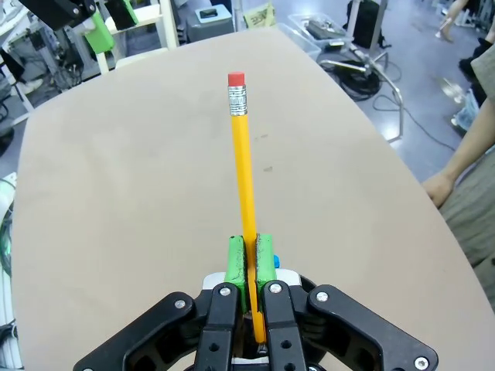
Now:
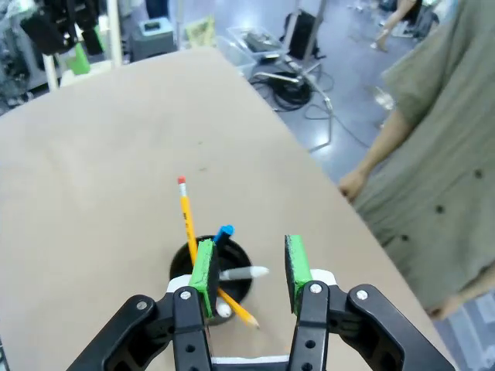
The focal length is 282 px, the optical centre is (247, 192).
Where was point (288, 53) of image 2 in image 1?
[353, 41]
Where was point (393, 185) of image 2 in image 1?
[488, 196]
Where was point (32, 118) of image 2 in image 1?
[70, 109]
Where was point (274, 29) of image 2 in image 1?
[337, 17]
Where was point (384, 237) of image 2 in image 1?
[473, 258]
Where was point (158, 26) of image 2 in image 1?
[215, 13]
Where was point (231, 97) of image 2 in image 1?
[302, 83]
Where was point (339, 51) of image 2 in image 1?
[404, 40]
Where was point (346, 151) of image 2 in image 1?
[417, 146]
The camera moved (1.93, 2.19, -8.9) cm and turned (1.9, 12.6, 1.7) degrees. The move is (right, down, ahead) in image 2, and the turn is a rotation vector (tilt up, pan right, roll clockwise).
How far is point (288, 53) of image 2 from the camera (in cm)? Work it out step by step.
In image 1: (353, 41)
Lens distortion: too large to triangulate
Depth ≈ 222.6 cm
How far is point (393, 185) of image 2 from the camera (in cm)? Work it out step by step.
In image 1: (488, 196)
Lens distortion: too large to triangulate
Depth ≈ 48.5 cm
